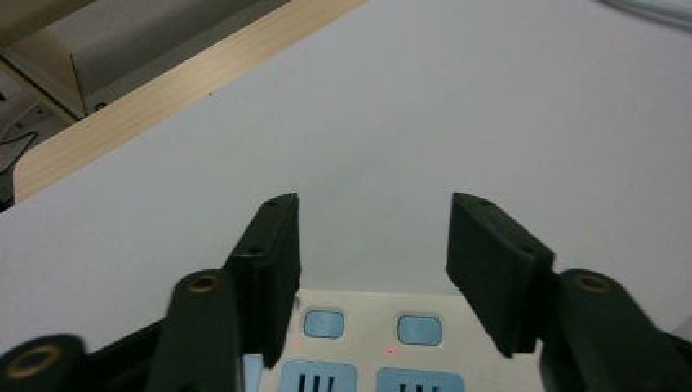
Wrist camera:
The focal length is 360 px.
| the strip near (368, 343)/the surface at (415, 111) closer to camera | The strip near (368, 343) |
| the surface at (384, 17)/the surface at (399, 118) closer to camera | The surface at (399, 118) |
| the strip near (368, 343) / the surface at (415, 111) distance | 0.162 metres |
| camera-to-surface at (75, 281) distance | 0.233 metres |
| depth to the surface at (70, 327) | 0.217 metres |
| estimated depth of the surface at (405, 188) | 0.220 metres |
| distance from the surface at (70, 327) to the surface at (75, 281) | 0.031 metres |
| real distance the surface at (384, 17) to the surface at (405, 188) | 0.178 metres |
